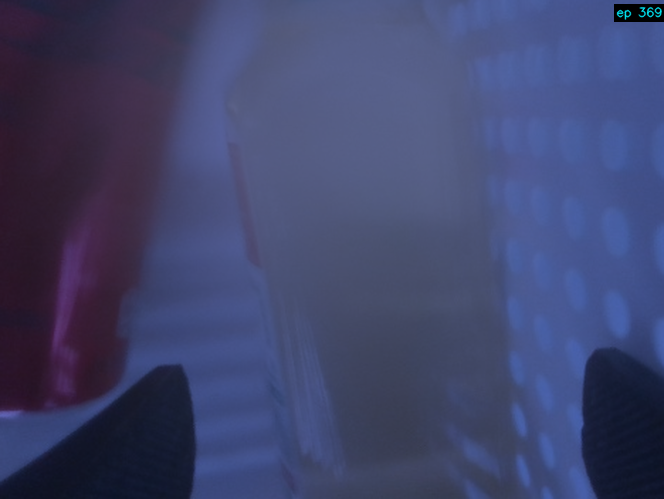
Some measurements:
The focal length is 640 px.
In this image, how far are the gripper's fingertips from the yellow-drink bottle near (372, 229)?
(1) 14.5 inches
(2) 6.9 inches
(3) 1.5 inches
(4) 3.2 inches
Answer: 4
